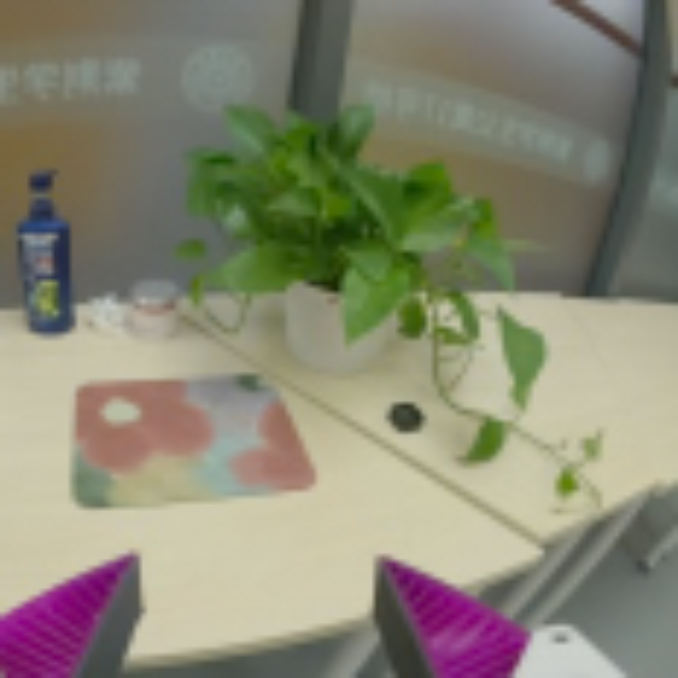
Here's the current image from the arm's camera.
- Find a leafy green plant and give the pixel. (Use 'None' if it's out of view.)
- column 353, row 213
- which is nearer, the surface at column 271, row 634 or the surface at column 341, row 336
- The surface at column 271, row 634 is closest.
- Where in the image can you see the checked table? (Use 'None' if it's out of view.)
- None
- How far into the scene is the surface at column 26, row 265, counting from the camera?
- 60.6 cm.
- Locate a pale table with one point. (Use 'None' if it's out of view.)
- column 306, row 540
